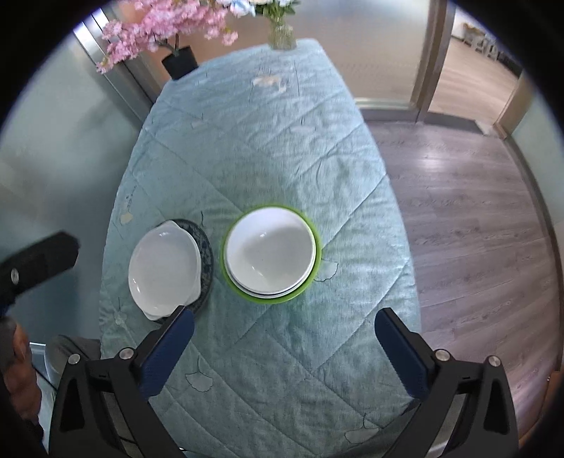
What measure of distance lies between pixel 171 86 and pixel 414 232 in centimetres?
110.4

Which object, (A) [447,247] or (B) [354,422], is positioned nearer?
(B) [354,422]

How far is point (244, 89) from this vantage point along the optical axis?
460 millimetres

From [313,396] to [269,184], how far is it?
33.1cm

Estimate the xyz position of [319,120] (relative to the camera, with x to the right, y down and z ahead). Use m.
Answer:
(0.074, -0.249, 0.380)

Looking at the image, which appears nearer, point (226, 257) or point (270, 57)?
point (226, 257)

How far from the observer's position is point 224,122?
425mm

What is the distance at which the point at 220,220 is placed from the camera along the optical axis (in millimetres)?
344

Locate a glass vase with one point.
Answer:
[281,35]

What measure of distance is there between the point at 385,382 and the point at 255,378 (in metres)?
0.180

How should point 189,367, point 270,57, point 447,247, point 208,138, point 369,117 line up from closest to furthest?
1. point 189,367
2. point 208,138
3. point 270,57
4. point 447,247
5. point 369,117

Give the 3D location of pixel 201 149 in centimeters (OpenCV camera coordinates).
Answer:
(-17.5, -20.1, 40.8)

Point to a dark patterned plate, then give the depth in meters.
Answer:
(208,260), 0.312 meters

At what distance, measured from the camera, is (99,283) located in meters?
0.651

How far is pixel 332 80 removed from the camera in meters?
0.425

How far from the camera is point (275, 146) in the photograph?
37.4 cm

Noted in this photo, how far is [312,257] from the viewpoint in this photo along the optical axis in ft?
0.767

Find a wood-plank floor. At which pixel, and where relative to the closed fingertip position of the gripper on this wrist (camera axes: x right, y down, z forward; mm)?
(468,218), offset (868, -154, 603)

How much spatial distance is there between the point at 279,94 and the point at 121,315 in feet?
1.956

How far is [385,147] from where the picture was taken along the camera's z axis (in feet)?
2.966

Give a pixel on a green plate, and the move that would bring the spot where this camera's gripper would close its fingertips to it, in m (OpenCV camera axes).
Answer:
[315,269], offset (0.036, -0.007, 0.118)
